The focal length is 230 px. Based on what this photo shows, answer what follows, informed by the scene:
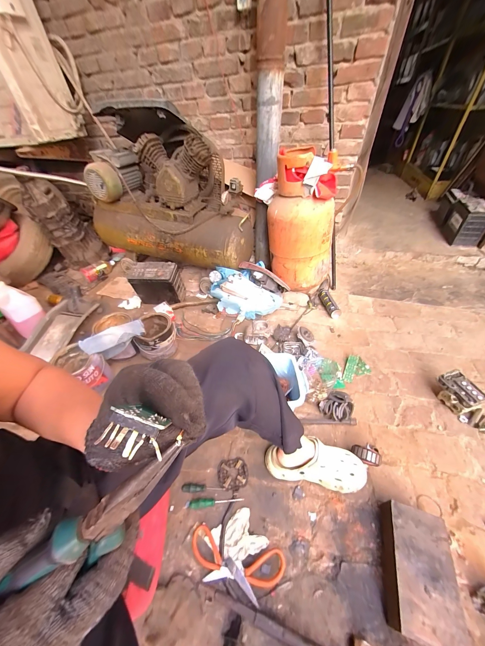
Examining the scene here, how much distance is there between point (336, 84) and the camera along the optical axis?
1.07 m

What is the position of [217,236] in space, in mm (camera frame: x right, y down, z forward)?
(-131, -428, 1183)

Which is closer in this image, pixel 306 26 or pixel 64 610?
pixel 64 610

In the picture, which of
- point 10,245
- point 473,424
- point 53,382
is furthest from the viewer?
point 10,245

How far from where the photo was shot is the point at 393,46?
0.89m

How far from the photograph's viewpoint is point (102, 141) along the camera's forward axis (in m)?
1.53

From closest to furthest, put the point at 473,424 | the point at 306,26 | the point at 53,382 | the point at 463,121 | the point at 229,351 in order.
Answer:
1. the point at 53,382
2. the point at 229,351
3. the point at 473,424
4. the point at 306,26
5. the point at 463,121

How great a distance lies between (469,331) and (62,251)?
2249 mm

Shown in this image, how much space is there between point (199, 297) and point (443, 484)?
3.999 feet

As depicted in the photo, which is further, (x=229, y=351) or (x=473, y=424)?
(x=473, y=424)

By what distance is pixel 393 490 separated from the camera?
23.98 inches

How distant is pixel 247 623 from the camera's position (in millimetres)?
451

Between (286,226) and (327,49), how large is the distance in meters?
0.71

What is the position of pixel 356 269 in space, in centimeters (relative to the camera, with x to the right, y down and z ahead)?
(69.6, -32.1, 143.9)

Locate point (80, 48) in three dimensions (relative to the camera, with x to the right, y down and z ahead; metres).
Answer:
(-0.860, -1.443, 1.274)

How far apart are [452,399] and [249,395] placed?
77.6 centimetres

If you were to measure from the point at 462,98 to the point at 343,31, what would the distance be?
4.322 ft

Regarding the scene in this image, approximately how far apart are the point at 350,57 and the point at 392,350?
1.21 meters

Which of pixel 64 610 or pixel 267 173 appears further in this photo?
pixel 267 173

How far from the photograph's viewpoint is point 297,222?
1.03 meters

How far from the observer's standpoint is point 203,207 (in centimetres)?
130.8

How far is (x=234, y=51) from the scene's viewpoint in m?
1.14

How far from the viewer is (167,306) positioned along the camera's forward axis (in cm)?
113.0
